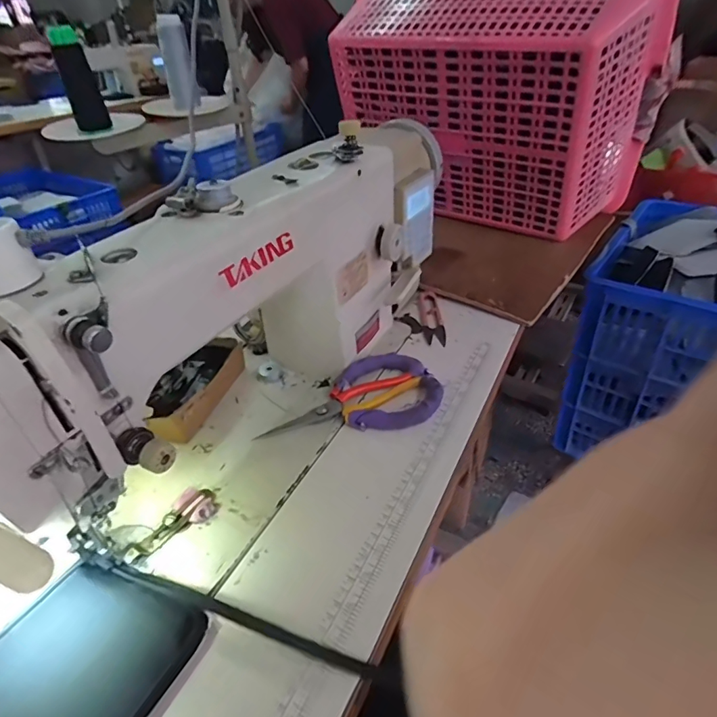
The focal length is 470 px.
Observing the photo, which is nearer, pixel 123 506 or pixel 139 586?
pixel 139 586

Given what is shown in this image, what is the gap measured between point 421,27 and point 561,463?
114.3 cm

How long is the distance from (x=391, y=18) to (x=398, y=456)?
0.679 meters

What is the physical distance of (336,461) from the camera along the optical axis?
0.435 meters

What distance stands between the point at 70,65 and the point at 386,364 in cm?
52.3

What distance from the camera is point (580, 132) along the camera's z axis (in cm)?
64.3

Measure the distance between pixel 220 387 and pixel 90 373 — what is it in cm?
21.8

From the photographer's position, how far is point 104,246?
0.307 m

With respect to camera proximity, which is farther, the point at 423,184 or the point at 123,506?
the point at 423,184

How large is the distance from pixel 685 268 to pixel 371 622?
849 mm

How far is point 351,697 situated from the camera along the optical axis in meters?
0.294

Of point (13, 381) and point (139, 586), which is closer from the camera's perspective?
point (13, 381)

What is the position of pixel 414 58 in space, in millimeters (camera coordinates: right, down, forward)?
(83, -445, 693)

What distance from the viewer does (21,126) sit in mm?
2122

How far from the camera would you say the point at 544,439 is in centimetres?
142.3

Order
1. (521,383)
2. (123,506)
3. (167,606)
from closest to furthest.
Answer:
(167,606) < (123,506) < (521,383)

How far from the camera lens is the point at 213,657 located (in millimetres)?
312

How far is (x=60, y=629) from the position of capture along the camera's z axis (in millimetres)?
322

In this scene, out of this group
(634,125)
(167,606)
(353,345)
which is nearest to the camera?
(167,606)

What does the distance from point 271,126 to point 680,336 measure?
2487mm

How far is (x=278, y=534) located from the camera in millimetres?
379

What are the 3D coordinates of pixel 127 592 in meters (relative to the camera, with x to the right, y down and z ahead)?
(-0.168, 0.171, 0.340)

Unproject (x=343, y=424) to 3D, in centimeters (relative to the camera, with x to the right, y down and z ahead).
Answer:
(-1.5, 6.6, 46.9)
